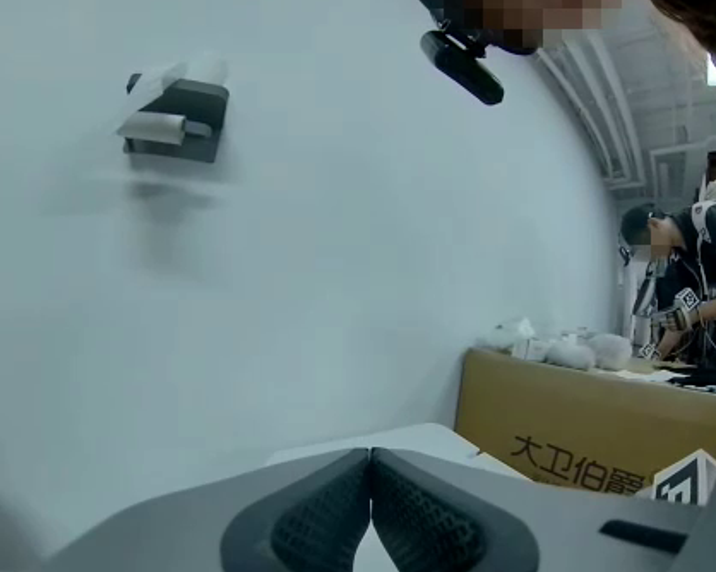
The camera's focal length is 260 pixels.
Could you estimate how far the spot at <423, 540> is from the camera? 6.0 cm
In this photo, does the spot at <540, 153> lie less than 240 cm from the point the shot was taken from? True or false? True
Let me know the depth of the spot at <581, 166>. 160.9 cm
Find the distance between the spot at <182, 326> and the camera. 42.0 cm
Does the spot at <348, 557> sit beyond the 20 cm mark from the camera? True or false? False
